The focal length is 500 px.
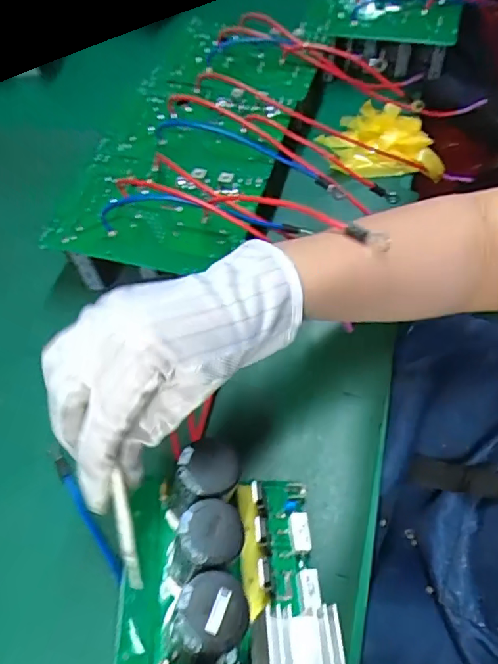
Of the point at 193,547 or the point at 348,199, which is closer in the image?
the point at 193,547

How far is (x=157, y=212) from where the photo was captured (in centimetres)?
40.4

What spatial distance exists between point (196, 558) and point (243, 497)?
0.082m

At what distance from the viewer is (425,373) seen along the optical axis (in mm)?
449

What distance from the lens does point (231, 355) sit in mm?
260

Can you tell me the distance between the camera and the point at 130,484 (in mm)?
263

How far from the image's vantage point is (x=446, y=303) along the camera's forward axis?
36.7 cm

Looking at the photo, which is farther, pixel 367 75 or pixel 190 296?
pixel 367 75

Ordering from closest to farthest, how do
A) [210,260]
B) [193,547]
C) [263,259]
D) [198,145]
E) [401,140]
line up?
[193,547] → [263,259] → [210,260] → [198,145] → [401,140]

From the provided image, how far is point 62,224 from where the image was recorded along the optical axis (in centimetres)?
40.1

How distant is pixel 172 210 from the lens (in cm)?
40.6

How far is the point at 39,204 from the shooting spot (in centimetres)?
46.6

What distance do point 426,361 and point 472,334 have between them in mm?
70

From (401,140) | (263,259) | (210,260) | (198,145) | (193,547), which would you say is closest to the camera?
(193,547)

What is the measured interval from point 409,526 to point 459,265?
26.3 centimetres

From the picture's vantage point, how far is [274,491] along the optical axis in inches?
13.16

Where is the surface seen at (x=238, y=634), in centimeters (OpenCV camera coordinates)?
(-0.5, 13.7, 22.8)

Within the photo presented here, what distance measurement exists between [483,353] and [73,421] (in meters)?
0.383

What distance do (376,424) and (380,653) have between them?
0.176 meters

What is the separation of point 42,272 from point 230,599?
12.42 inches

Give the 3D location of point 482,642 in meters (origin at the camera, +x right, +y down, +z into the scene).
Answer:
(0.170, 0.226, 0.368)

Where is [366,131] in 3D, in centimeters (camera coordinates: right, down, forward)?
(11.5, -19.5, 49.0)
